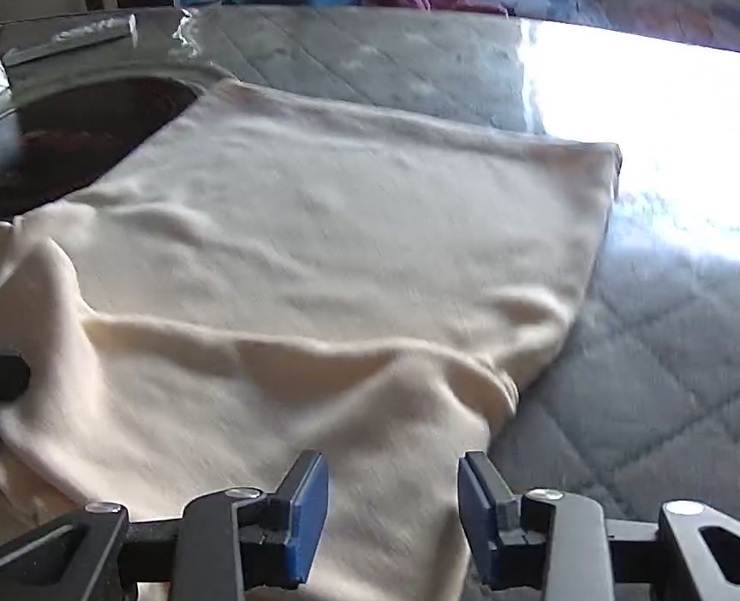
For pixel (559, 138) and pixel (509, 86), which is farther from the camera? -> pixel (509, 86)
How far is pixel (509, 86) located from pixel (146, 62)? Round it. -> 13 inches
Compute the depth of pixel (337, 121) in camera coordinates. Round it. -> 15 inches
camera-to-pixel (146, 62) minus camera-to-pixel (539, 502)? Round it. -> 18 inches
